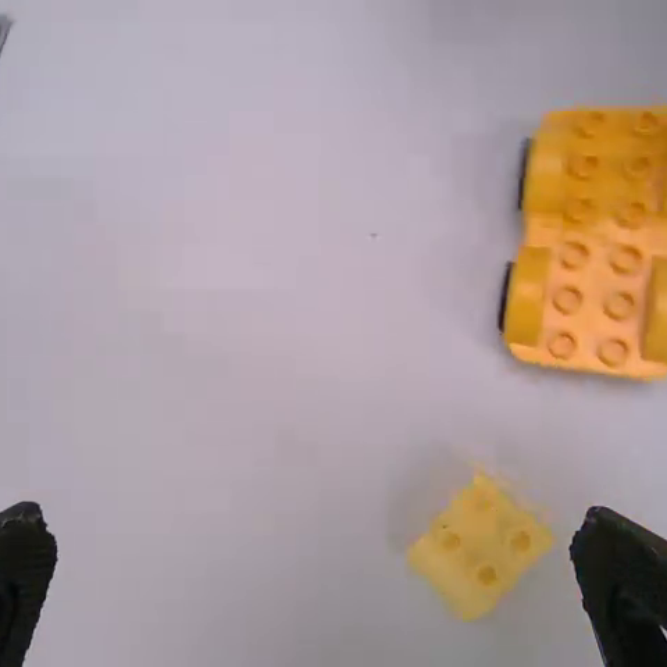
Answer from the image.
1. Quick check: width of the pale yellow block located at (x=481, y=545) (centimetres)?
4.4 centimetres or so.
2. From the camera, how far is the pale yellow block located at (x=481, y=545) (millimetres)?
About 187 millimetres.
